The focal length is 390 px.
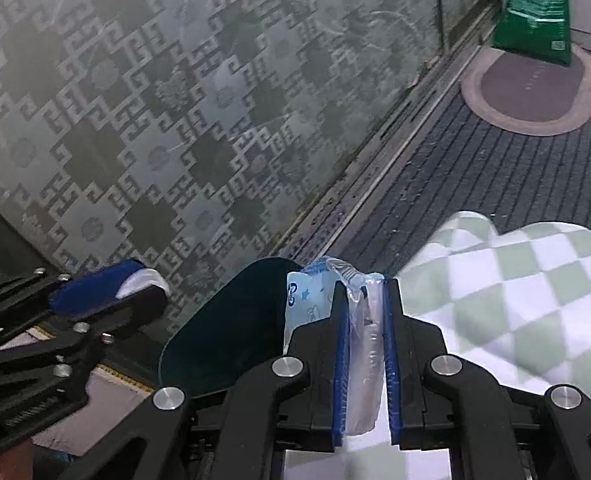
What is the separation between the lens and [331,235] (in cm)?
74.8

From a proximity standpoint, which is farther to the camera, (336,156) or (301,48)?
(336,156)

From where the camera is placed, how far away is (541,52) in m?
0.905

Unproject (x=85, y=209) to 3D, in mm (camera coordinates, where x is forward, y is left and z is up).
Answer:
(371, 227, 25)

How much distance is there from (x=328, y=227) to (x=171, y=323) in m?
0.347

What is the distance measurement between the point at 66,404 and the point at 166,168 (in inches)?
13.71

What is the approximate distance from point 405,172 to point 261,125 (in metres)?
0.439

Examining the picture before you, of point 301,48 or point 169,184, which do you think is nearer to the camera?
point 169,184

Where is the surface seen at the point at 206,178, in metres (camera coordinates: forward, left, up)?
(0.485, 0.115, 0.076)

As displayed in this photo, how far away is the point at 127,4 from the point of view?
0.996 feet

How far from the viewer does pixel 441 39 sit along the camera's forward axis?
81.8 centimetres

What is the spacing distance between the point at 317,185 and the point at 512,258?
49.3cm

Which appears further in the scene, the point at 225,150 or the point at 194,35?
the point at 225,150

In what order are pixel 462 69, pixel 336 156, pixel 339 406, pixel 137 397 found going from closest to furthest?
pixel 339 406
pixel 137 397
pixel 336 156
pixel 462 69

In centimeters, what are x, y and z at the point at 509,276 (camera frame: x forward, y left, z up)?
(19.6, -12.0, -2.4)

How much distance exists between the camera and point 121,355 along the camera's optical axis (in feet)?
1.503

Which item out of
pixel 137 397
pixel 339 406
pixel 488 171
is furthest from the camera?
pixel 488 171

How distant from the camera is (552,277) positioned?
191 millimetres

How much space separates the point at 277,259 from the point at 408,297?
0.863ft

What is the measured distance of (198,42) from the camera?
38.6cm

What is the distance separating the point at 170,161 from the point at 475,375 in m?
0.421

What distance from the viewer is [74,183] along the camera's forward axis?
0.351m

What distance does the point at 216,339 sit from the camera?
48.6 centimetres
